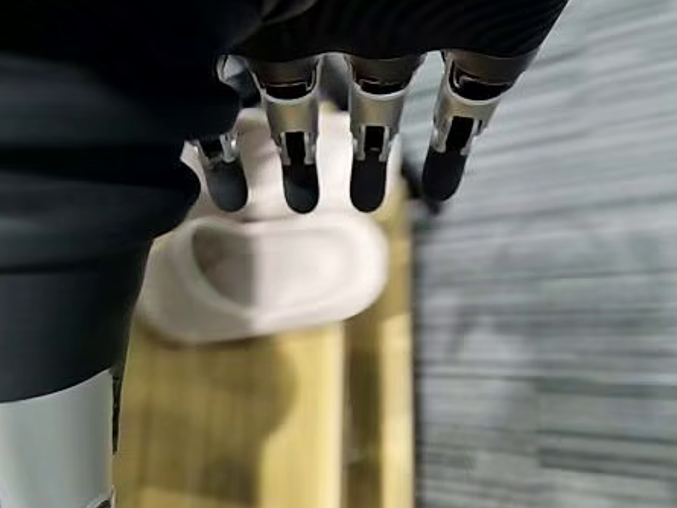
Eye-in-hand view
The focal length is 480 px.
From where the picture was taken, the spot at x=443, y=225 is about 26.4 in away.
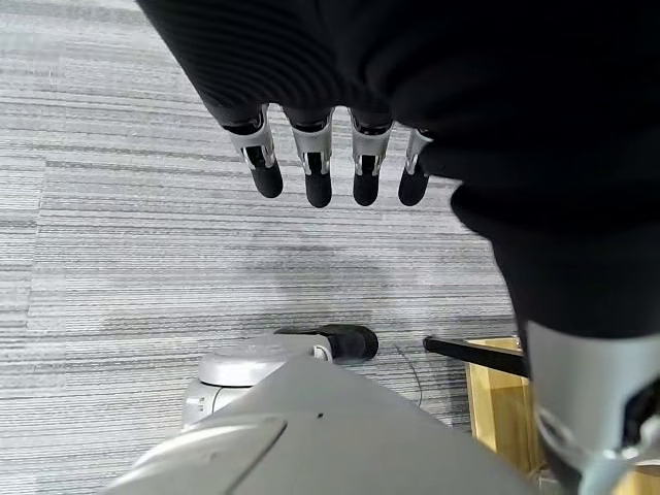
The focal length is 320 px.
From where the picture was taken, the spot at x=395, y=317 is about 22.7 in away.
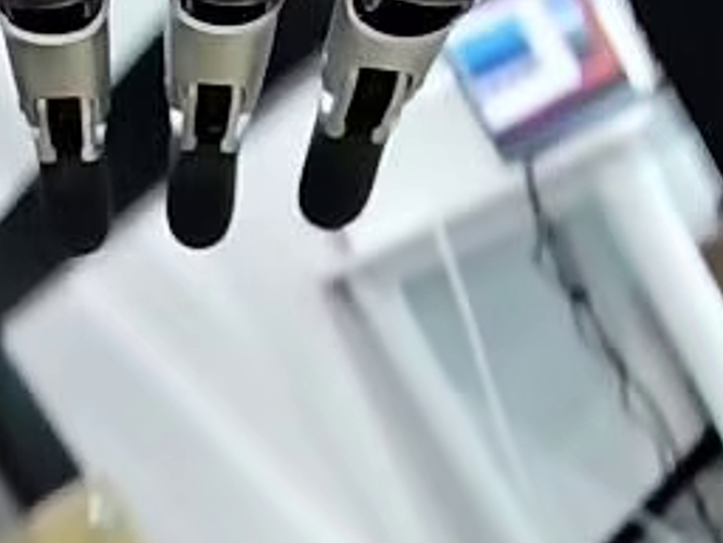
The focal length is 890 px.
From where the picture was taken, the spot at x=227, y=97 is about 6.1 in away.
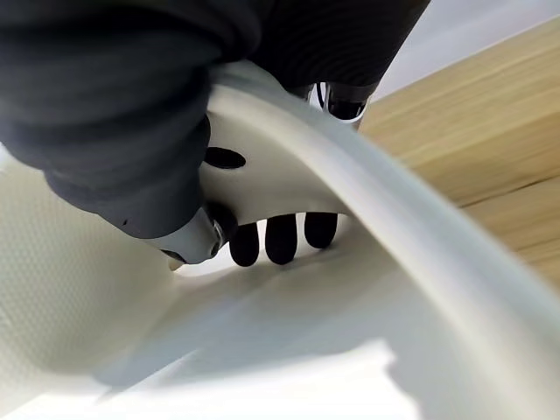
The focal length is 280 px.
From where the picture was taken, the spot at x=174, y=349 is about 4.7 in away.
